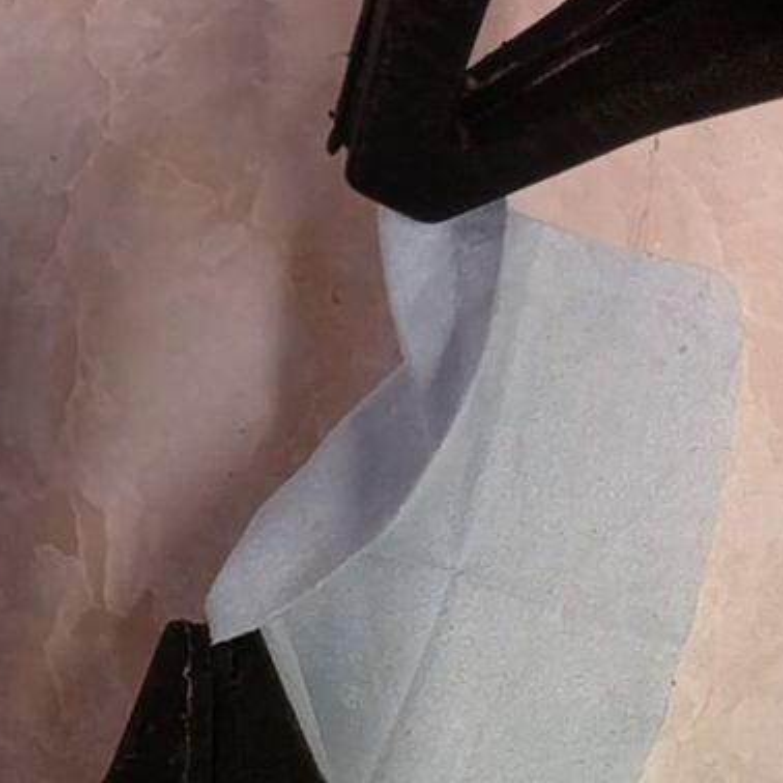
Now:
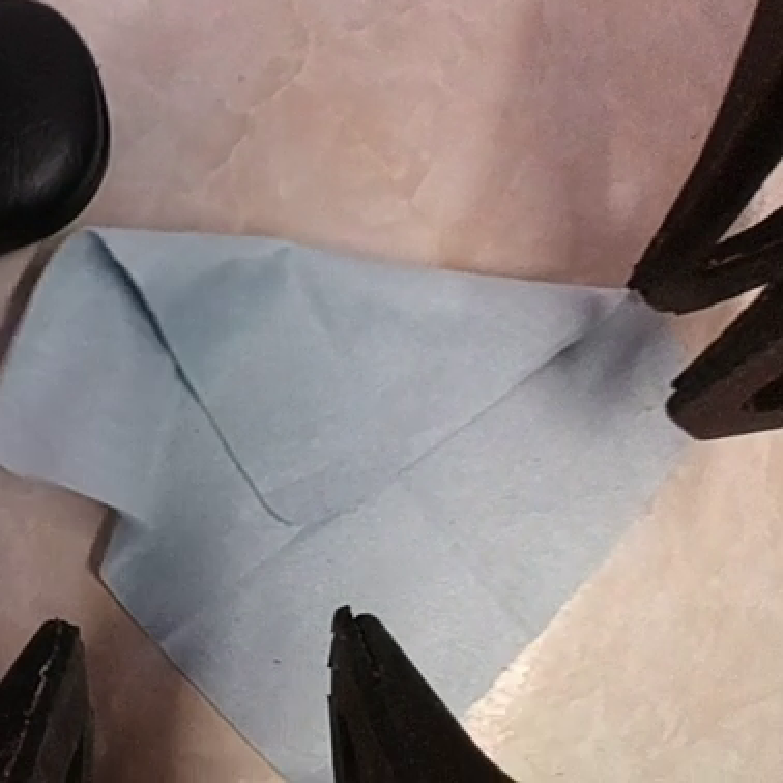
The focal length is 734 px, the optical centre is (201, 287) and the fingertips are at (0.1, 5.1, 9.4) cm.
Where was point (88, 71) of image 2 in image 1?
out of view
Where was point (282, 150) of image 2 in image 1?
[107, 217]
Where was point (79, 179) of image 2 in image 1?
out of view
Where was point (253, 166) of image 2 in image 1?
[82, 245]
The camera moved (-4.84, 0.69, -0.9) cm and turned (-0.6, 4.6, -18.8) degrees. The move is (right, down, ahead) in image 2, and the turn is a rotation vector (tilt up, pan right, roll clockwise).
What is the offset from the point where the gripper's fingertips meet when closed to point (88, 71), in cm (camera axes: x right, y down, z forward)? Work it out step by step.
Match in image 1: out of view, so can't triangulate
Depth ≈ 15.7 cm
Right of the camera ≈ -2.5 cm
Down from the camera ≈ -4.8 cm
From the fingertips = (right, down, depth) − fingertips = (-2.5, -4.8, 15.7) − (0.1, 5.1, 9.4) = (-2.6, -9.9, 6.3) cm
Between the fingers? no
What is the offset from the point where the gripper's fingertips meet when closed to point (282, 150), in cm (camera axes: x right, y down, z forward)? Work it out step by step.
Match in image 1: (107, 217)
Lens distortion: small
With the camera's turn undone = (107, 217) rotated by (0.6, -4.6, 18.8) degrees = (77, 172)
Shift in x = 77 − 282 = -205 px
Pixels from centre = 77 − 201 = -124 px
Depth = (focal length × move right − pixels from centre × move ahead) / shift = (734 × (-4.84) − (-124) × (-0.9)) / (-205) = (-3552.56 − 111.6) / (-205) = -3664.16 / (-205) = 17.9 cm
Right of the camera = (x − centre x) × depth / focal length = (282 − 201) × 17.9 / 734 = 2.0 cm
Down from the camera = (y − centre y) × depth / focal length = (150 − 287) × 17.9 / 734 = -3.3 cm
From the fingertips = (right, down, depth) − fingertips = (2.0, -3.3, 17.9) − (0.1, 5.1, 9.4) = (1.9, -8.4, 8.5) cm
Between the fingers? no
